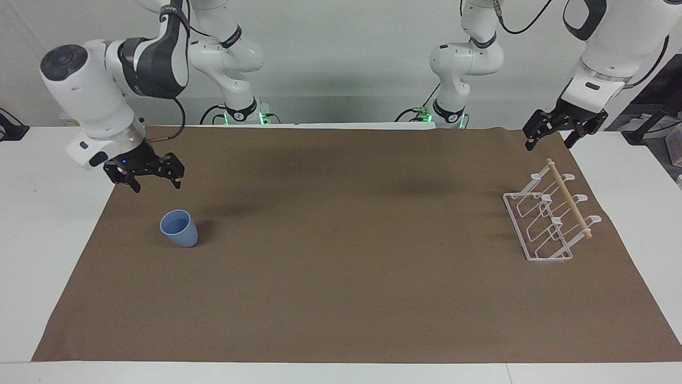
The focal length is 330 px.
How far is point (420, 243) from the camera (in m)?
0.969
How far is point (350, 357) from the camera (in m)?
0.787
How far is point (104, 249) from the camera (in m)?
0.942
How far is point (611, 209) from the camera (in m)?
1.059
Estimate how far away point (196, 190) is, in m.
1.067
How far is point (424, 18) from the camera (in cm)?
153.6
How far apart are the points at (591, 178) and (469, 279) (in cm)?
63.1
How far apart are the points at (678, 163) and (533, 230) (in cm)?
218.4
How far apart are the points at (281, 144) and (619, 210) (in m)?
1.150
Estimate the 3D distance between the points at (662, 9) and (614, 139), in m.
0.995
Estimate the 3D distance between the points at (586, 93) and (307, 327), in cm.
76.3
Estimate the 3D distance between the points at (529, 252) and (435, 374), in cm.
44.8
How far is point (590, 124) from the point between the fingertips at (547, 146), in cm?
8.9
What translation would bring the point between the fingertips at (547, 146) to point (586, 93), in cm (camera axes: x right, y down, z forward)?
-5.6, -6.3, -19.2
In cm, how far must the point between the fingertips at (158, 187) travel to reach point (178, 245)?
22.9
